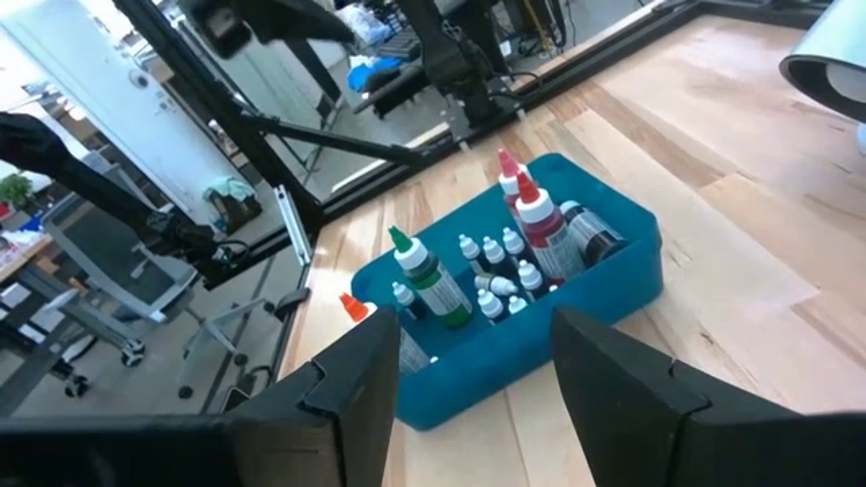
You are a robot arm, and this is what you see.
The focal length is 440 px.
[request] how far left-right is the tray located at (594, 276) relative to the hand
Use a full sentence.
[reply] In the left-right direction, the tray located at (594, 276) is displaced from the claw by 0.099 m to the right.
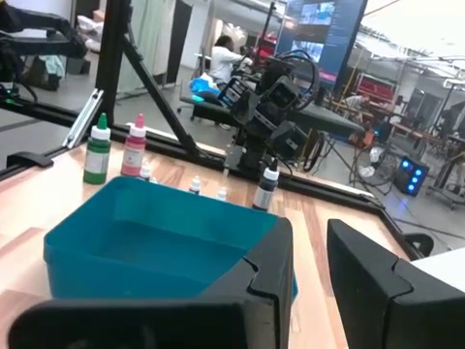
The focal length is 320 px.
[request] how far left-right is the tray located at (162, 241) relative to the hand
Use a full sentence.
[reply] In the left-right direction, the tray located at (162, 241) is displaced from the claw by 0.176 m to the left.
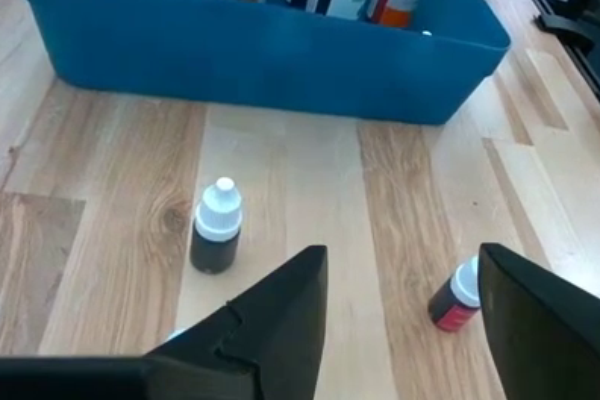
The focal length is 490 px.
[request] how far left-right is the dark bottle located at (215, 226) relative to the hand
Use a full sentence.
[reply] In the left-right direction, the dark bottle located at (215, 226) is displaced from the claw by 0.067 m to the left.
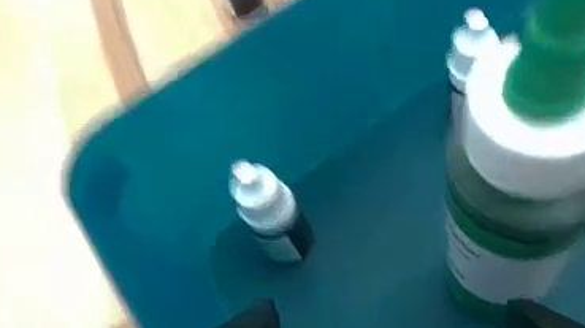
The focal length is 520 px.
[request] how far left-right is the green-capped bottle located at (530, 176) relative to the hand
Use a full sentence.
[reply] In the left-right direction, the green-capped bottle located at (530, 176) is displaced from the claw by 0.022 m to the right.
